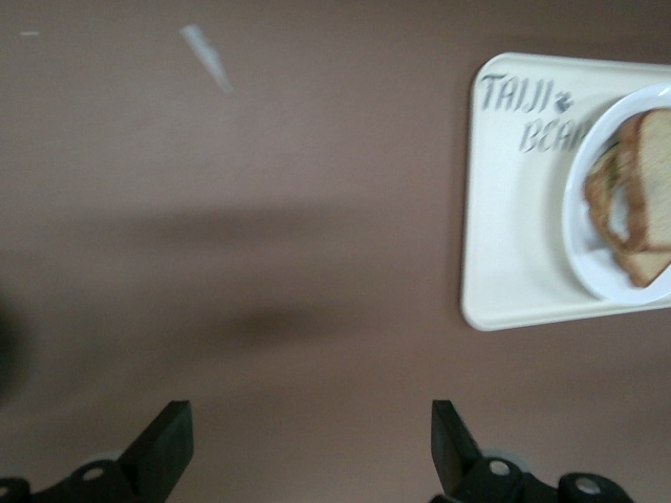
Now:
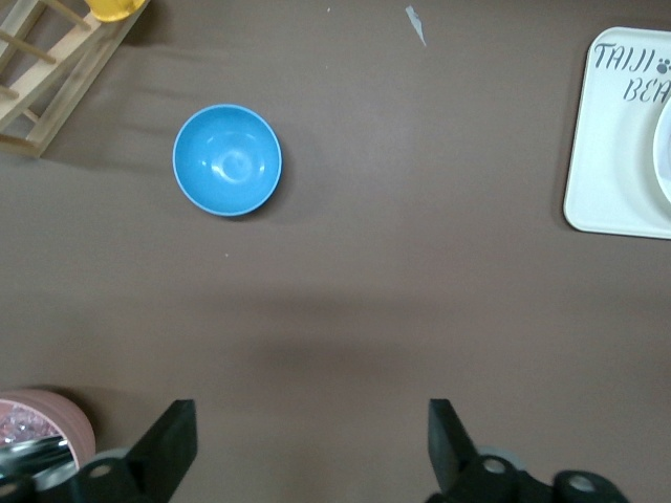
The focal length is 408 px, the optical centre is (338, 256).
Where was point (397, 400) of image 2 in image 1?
out of view
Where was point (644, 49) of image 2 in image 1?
[539, 81]
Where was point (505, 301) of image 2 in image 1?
[400, 433]
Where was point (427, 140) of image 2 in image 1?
[258, 242]
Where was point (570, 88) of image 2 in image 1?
[455, 141]
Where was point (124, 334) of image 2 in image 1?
out of view
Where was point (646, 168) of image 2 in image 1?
[551, 235]
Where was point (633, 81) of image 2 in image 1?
[530, 125]
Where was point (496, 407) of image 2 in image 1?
out of view
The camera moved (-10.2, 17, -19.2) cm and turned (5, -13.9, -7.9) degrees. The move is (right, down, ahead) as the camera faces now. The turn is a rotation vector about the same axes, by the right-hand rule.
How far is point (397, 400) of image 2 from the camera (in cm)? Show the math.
In image 1: out of view, so can't triangulate
Depth by eye ≈ 58.9 cm
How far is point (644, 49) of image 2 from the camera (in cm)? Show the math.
In image 1: (539, 81)
Lens distortion: small
Without the rotation = (539, 81) rotated by (-5, 13.9, 7.9) degrees = (696, 135)
Disparity in y = 135 − 49 = 86 px
Pixels from centre = 135 − 256 = -121 px
Depth = (focal length × move down − pixels from centre × move ahead) / disparity = (408 × 17 − (-121) × (-19.2)) / 86 = (6936 − 2323.2) / 86 = 4612.8 / 86 = 53.6 cm
